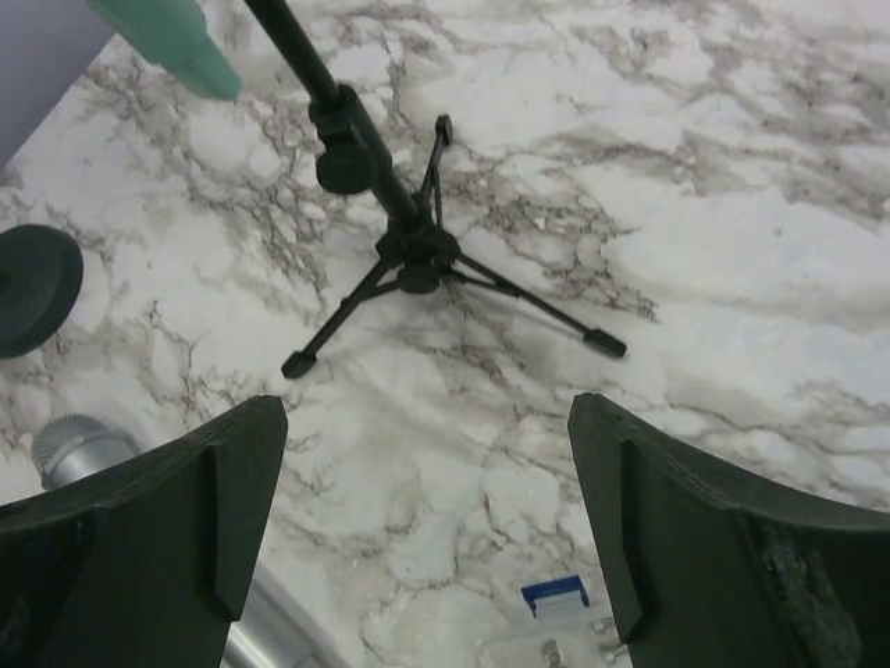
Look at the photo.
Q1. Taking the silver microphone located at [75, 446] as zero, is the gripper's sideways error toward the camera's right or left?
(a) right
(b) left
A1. (a) right

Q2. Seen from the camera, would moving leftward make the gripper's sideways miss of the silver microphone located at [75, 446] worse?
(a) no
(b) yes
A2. (a) no

